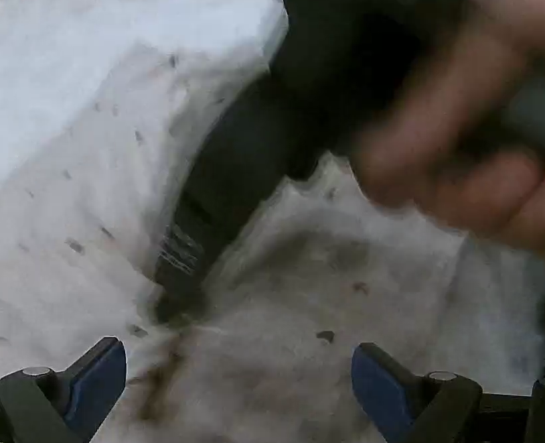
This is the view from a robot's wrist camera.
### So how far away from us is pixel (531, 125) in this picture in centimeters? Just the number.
11.7

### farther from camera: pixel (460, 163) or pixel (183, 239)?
pixel (183, 239)

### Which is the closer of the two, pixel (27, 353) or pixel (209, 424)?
pixel (209, 424)

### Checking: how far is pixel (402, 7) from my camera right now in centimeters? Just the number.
10.9

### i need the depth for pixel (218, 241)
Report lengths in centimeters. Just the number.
15.5

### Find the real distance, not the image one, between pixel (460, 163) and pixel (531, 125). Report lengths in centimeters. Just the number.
2.3

